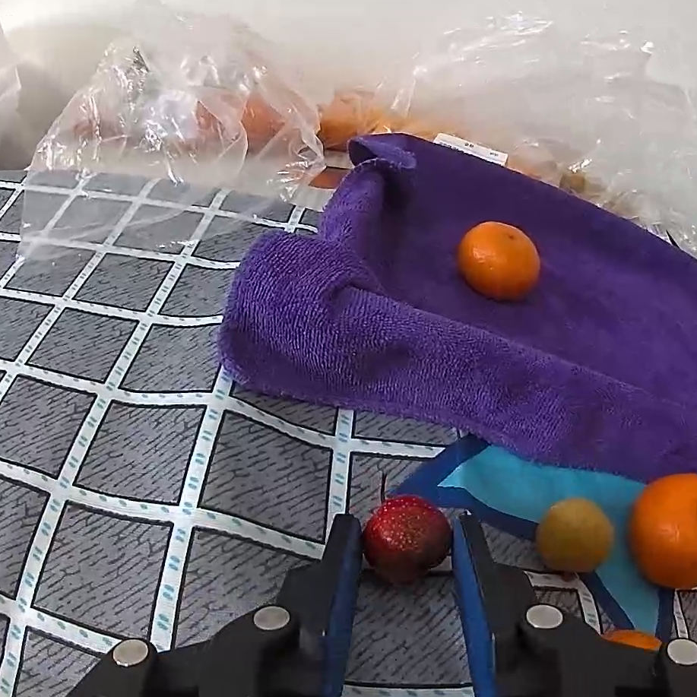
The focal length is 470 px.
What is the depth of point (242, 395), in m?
0.143
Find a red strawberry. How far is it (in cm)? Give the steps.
Position in the image: (406, 535)
Edge pixels: (378, 573), (433, 505)
Apparent size = √((433 - 378)² + (573 - 505)²) = 87 px
Actual size ≈ 2.3 cm
Distance from the camera = focal length × actual size / apparent size = 470 × 2.3 / 87 = 12.4 cm
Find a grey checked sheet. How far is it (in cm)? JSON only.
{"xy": [39, 473], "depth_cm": 10.7}
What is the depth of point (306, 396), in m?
0.152
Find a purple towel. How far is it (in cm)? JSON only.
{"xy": [334, 308], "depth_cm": 13.5}
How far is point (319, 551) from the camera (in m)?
0.121
